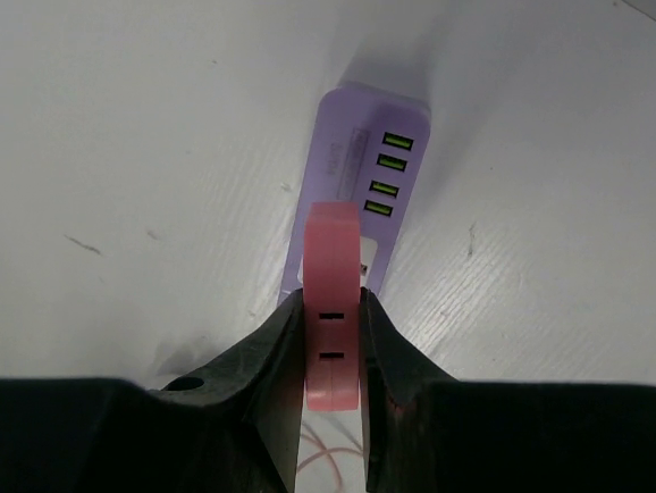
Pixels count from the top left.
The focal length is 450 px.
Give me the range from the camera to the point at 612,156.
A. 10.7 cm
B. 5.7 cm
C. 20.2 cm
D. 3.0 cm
C
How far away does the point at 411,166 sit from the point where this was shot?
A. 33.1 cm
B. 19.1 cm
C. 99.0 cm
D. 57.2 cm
B
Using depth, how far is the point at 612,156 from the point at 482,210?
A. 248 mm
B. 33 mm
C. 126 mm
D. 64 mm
D
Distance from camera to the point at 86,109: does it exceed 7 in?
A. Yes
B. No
A
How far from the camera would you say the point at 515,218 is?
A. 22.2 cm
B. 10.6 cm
A
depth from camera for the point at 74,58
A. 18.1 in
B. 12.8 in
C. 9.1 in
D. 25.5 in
C
